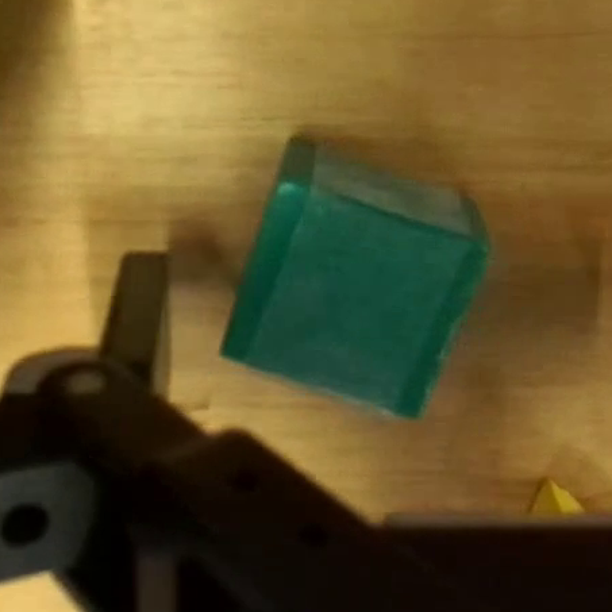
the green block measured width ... 3.3 cm
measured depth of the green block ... 14.8 cm
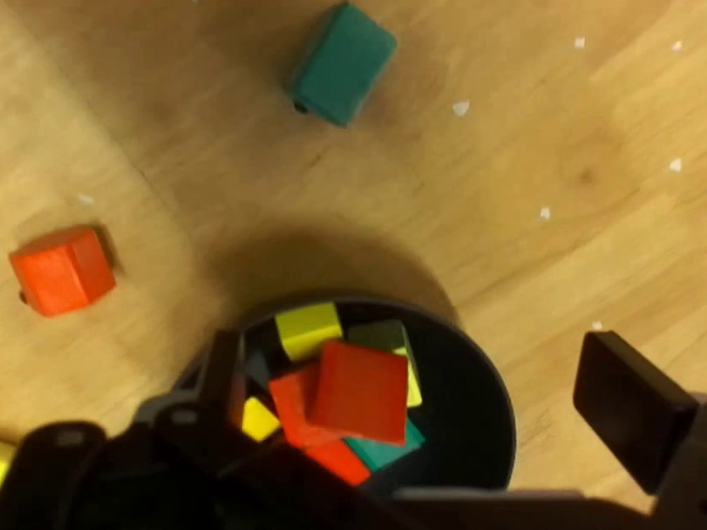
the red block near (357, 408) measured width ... 4.0 cm
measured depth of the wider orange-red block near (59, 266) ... 26.1 cm
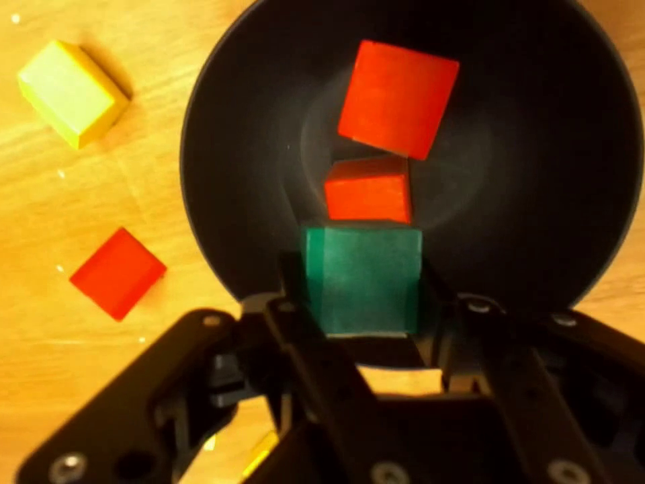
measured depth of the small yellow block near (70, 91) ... 24.3 cm
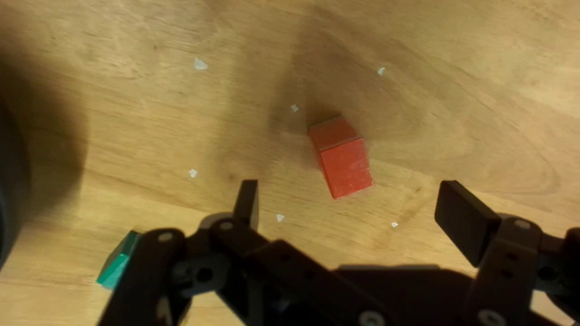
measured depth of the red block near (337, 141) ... 18.8 cm
